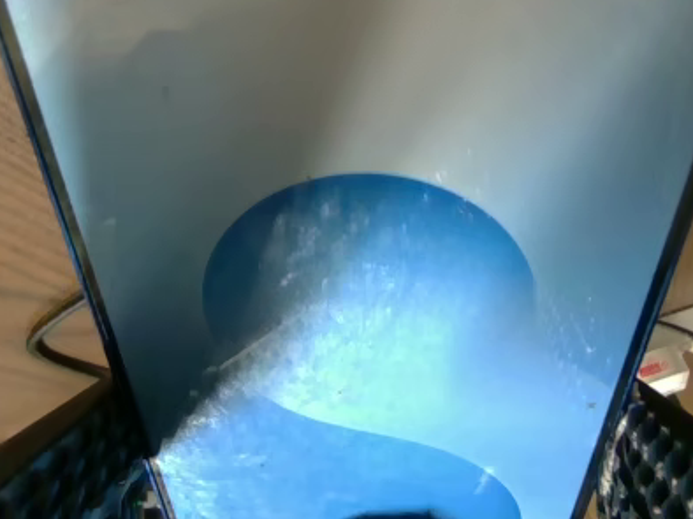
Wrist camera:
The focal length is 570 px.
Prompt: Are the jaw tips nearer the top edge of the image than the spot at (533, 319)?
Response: no

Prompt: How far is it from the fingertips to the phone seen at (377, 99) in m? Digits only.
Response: 0.056

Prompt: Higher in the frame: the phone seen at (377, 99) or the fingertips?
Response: the phone seen at (377, 99)

